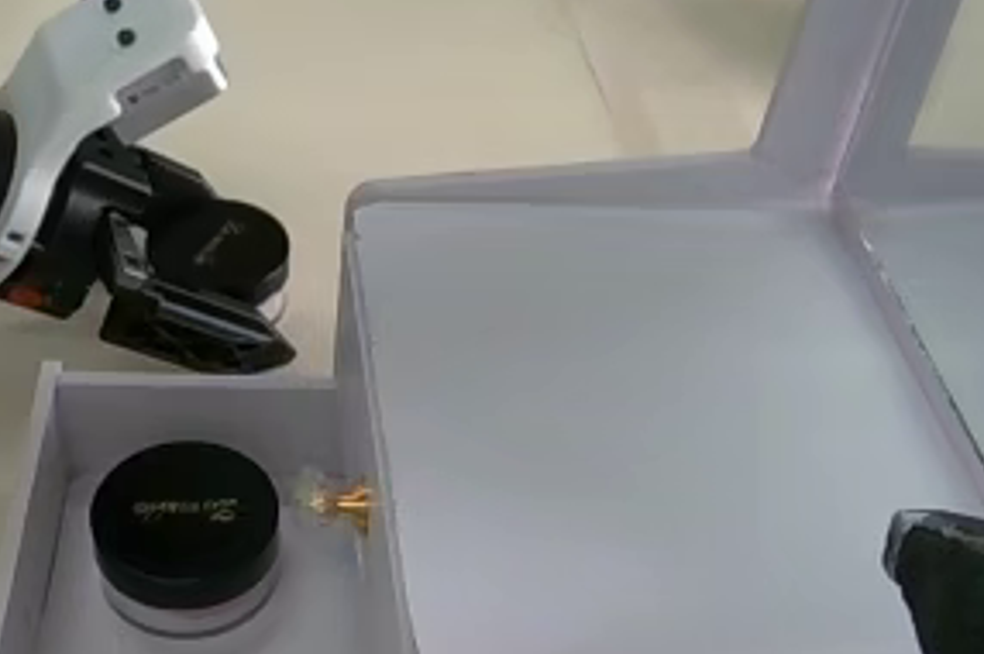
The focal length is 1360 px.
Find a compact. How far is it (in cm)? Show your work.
Position in the image: (184, 521)
Endpoints: (185, 442), (185, 635)
Span in pixels = 635 − 442 = 193 px
Physical span ≈ 5.5 cm
Depth = focal length × physical span / span in pixels = 1360 × 5.5 / 193 = 38.8 cm
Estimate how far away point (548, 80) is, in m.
0.631
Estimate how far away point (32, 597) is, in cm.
37.7
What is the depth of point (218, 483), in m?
0.379
